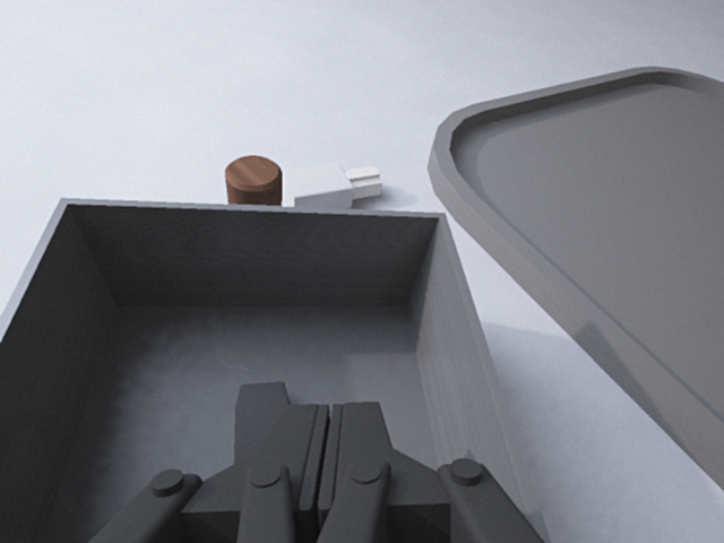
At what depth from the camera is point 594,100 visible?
0.287 m

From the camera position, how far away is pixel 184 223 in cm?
11.7

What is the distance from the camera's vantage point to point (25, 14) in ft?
0.855

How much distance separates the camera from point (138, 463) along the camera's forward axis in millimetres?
112

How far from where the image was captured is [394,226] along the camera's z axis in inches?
4.93

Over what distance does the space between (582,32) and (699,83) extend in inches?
4.21

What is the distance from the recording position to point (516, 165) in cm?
22.5

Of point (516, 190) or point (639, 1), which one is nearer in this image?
point (516, 190)

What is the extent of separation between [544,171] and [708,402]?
0.124 meters

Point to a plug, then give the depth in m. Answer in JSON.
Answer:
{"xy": [329, 186], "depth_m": 0.180}

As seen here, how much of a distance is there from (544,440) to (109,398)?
0.127 m

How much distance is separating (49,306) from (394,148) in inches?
6.58

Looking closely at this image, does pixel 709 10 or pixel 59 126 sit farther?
pixel 709 10

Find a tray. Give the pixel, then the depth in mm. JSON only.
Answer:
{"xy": [217, 315], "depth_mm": 143}

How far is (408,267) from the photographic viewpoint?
0.140 meters

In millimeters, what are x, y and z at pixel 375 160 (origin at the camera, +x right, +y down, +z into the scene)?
(6, -54, 216)

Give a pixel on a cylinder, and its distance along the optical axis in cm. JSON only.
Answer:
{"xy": [253, 181], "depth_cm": 13.5}

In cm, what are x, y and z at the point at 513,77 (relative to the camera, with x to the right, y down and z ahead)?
(10.2, -13.1, 29.9)

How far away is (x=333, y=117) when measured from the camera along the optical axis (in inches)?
9.27

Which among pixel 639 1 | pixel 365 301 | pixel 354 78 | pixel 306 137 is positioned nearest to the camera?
pixel 365 301
